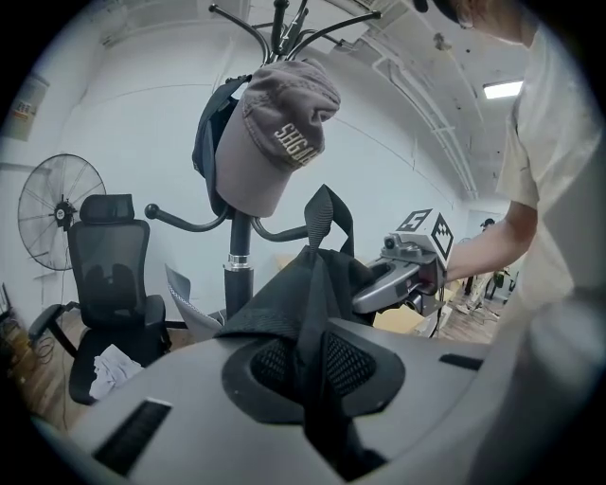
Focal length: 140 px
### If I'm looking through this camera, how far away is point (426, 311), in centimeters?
17.8 centimeters.

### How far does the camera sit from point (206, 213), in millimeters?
945 millimeters.

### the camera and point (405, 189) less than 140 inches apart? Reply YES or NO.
YES.

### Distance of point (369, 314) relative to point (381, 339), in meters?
0.115 meters.

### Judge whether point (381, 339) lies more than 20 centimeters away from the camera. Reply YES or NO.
NO.

